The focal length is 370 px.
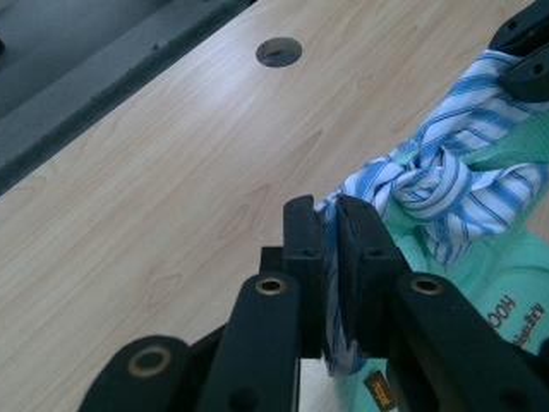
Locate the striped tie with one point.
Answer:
[333, 284]

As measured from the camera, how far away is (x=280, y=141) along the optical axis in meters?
0.33

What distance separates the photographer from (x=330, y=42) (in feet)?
1.28

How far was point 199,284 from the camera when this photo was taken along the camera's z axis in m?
0.27

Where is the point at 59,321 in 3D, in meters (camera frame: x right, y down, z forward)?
(-0.155, 0.083, 0.271)

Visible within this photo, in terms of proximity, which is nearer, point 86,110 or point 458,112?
point 458,112

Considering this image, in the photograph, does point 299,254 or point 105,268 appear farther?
point 105,268

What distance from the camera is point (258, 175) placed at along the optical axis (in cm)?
31.5

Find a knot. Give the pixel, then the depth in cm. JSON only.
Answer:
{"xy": [428, 169], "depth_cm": 10.5}

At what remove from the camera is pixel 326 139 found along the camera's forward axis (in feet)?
1.06

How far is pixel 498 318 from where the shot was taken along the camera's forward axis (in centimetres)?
21.8

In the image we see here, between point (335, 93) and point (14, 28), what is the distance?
168.8 centimetres

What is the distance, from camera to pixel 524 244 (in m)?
0.24

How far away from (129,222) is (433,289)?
280 mm

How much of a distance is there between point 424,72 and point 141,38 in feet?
4.23

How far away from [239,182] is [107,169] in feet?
0.41

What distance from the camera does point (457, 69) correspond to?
34.9 cm

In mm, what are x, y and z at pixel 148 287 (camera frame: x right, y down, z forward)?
(-92, 60, 276)

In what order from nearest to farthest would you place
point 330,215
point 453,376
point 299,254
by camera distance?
1. point 453,376
2. point 299,254
3. point 330,215
